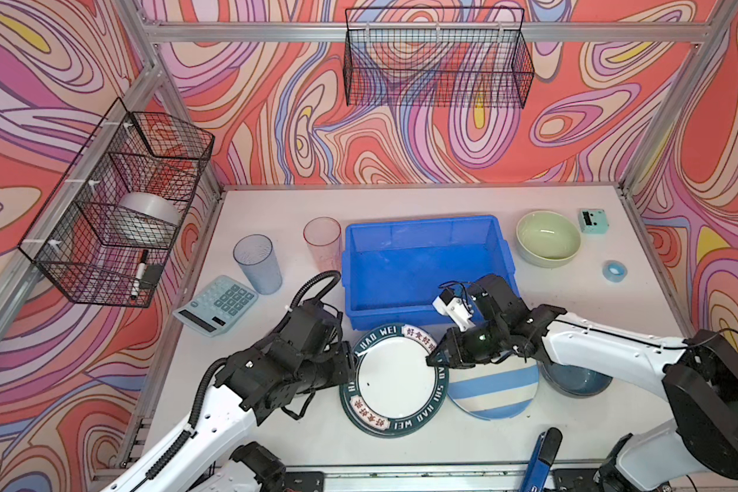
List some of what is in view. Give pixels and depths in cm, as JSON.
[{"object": "white tape roll", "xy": [140, 218], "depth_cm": 70.8}, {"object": "blue tape roll", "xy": [611, 276], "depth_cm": 104.3}]
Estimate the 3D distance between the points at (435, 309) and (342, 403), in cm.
25.2
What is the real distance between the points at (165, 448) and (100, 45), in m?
0.747
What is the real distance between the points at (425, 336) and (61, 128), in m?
0.722
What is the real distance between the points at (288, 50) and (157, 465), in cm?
84.3
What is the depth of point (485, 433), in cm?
81.6
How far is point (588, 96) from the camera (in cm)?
108.6
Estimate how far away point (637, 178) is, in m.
1.249
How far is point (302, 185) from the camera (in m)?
1.273
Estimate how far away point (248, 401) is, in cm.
50.4
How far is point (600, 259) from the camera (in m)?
1.086
